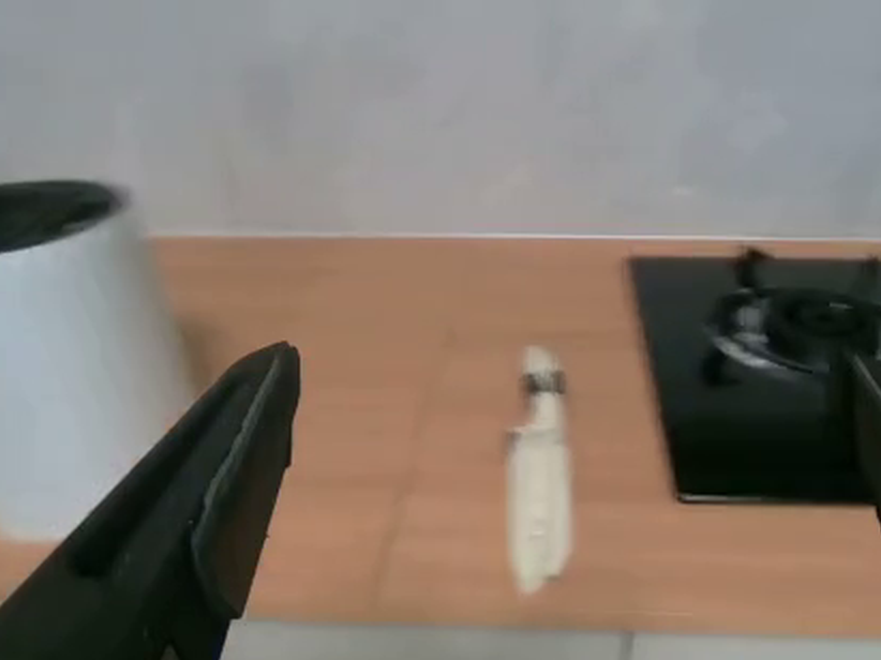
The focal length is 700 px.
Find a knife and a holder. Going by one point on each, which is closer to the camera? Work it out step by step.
Knife: at (539, 498), depth ≈ 49.6 cm
Holder: at (26, 346), depth ≈ 39.3 cm
Comparison: 39.3 < 49.6
Answer: holder
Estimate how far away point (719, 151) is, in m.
0.864
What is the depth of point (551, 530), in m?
0.476
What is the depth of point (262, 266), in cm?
82.1
